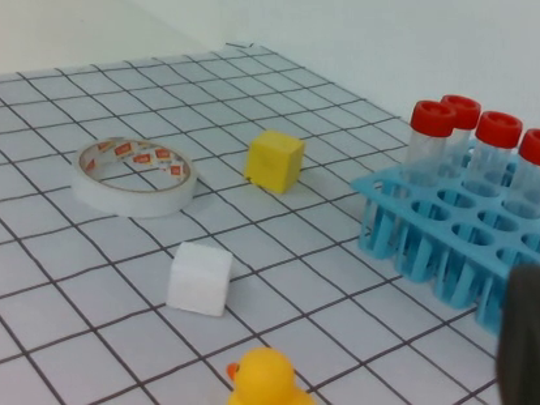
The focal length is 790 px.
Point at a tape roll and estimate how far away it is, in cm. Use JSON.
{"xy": [128, 203], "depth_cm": 54.5}
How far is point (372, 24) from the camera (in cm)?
84.1
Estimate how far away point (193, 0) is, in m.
1.05
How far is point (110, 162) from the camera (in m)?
0.61
